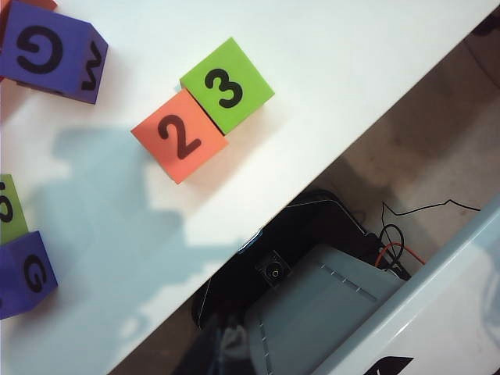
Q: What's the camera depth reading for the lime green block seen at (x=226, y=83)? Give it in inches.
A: approximately 10.2 in
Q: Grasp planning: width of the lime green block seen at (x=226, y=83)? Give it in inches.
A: approximately 1.9 in
